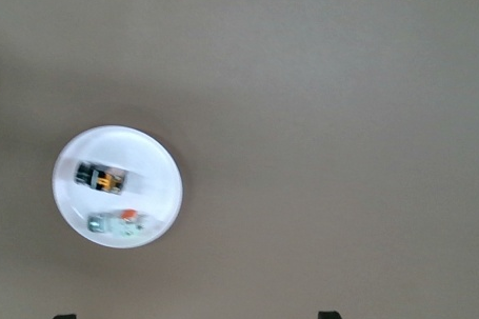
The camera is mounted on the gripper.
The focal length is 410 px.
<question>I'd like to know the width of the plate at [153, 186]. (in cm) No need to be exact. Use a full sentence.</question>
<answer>The real width of the plate at [153, 186] is roughly 19 centimeters.</answer>
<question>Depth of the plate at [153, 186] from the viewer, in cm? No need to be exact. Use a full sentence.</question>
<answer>The plate at [153, 186] lies at roughly 60 centimeters from the camera.</answer>
